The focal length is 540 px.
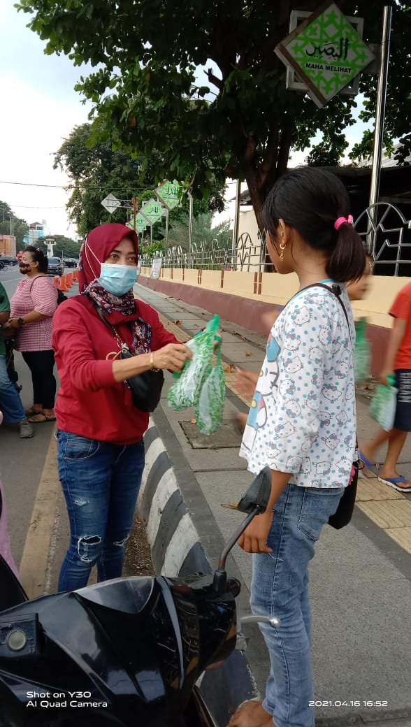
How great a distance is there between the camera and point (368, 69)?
6.34 metres

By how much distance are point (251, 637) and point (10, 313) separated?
408cm

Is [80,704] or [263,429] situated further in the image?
[263,429]

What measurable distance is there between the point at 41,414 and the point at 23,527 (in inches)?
95.2

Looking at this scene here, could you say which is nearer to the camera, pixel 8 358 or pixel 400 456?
pixel 400 456

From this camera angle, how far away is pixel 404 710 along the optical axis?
1.86 m

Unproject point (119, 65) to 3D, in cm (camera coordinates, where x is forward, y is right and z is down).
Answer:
(760, -120, -419)

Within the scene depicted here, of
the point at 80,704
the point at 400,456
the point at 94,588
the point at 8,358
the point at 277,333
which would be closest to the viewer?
the point at 80,704

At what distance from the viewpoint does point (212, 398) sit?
2043 millimetres

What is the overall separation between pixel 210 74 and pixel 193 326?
14.8ft

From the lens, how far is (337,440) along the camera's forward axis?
1519 mm

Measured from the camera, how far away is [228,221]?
33594 millimetres

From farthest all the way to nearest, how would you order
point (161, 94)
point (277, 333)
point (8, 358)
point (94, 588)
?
point (161, 94) > point (8, 358) > point (277, 333) > point (94, 588)

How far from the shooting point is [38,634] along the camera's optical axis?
972 millimetres

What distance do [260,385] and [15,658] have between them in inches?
36.5

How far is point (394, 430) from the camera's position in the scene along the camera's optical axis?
3.61m

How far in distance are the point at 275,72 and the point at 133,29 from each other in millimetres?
1847

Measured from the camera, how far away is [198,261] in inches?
753

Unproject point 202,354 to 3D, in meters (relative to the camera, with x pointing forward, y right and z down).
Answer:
(1.99, -0.01, -0.03)

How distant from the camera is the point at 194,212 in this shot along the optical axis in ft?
106

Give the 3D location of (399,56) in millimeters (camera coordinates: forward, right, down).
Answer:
(7938, 2847, -4498)

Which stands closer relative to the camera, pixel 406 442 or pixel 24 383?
pixel 406 442

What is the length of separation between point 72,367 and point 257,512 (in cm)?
95
